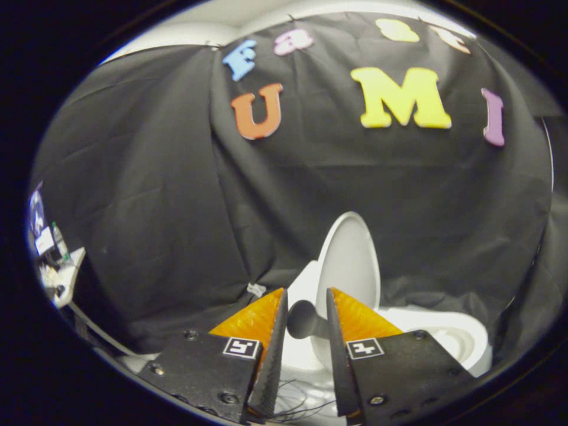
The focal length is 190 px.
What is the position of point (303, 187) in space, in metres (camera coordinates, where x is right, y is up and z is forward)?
(0.105, 0.160, 1.024)

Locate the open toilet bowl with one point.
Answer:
[455, 338]

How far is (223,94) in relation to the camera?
930 mm

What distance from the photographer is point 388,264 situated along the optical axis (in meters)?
0.947

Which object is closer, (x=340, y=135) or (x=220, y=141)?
(x=340, y=135)

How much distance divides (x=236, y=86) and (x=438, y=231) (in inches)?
59.06

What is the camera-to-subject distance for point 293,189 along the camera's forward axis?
1.067m

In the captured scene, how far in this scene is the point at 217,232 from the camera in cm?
123.8

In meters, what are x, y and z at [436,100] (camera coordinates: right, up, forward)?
(0.611, 0.567, 0.455)

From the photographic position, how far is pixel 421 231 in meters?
0.771

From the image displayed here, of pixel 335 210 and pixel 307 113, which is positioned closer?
pixel 307 113

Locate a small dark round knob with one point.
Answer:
(302, 319)

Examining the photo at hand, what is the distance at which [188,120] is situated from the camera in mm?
892

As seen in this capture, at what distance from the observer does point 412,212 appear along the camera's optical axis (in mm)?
763

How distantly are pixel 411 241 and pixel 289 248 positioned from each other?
79.1 cm

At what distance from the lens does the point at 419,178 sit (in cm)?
68.1

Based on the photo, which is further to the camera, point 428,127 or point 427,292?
point 427,292

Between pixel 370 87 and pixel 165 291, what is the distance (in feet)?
5.989

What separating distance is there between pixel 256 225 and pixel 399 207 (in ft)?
3.055

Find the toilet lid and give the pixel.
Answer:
[349, 260]
